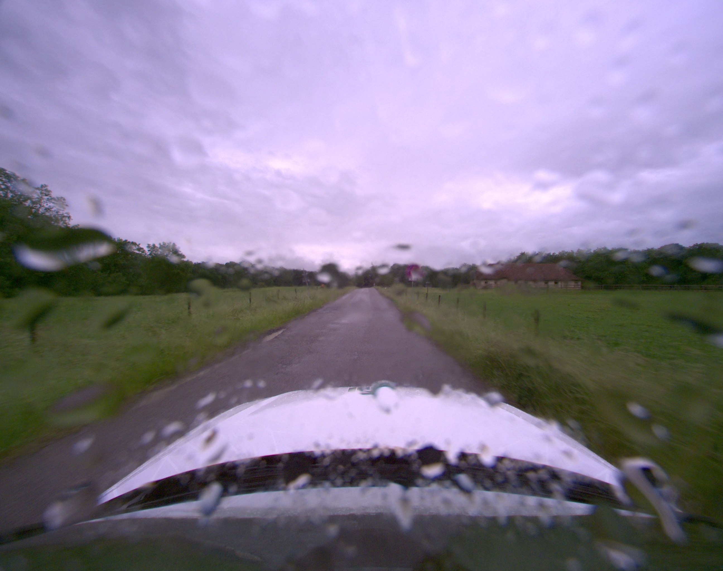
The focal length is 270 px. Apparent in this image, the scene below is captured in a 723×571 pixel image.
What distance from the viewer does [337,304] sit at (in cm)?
1908

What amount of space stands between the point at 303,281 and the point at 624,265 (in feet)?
291

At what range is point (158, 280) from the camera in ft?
190

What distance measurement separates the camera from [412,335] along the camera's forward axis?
8.43m

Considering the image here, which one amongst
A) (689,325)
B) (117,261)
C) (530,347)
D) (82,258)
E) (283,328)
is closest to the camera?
(530,347)

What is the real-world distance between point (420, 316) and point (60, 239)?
59.8 metres

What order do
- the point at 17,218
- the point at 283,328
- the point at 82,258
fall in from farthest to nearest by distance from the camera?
the point at 82,258 > the point at 17,218 > the point at 283,328

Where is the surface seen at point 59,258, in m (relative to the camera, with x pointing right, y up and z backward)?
(-47.08, 3.90, -41.51)

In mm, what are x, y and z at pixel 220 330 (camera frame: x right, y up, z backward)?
(-3821, -1210, -7075)

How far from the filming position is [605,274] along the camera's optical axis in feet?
239

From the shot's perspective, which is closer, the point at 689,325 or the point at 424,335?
the point at 424,335

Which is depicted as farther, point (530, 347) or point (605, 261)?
point (605, 261)

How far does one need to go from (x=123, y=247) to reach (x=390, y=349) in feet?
314

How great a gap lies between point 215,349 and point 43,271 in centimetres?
5282

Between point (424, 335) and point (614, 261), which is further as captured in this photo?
point (614, 261)

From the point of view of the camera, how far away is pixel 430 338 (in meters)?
8.09

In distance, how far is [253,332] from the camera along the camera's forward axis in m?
8.38

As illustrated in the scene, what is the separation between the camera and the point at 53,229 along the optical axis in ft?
141

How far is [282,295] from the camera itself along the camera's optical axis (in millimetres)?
19318

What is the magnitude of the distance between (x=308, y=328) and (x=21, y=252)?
6426 cm

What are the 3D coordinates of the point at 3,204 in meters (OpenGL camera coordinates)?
(-46.48, 10.03, -34.59)

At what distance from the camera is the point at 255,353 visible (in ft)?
20.3

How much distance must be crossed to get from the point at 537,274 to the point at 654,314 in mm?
69459
